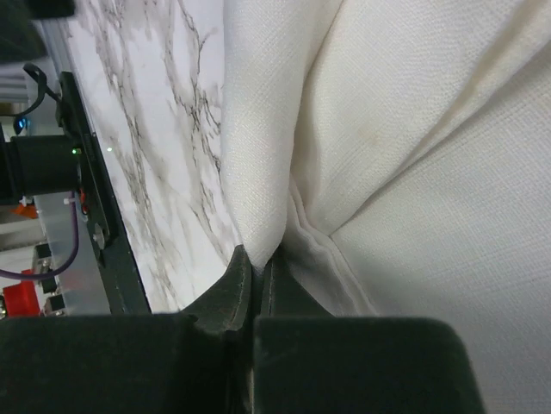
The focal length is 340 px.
farther from camera (the spot at (65,227) vs the spot at (51,113)) - The spot at (65,227)
the spot at (373,250) depth from viewpoint - 11 centimeters
depth to the spot at (191,135) - 20 centimeters
closer: the spot at (455,185) or the spot at (184,181) - The spot at (455,185)
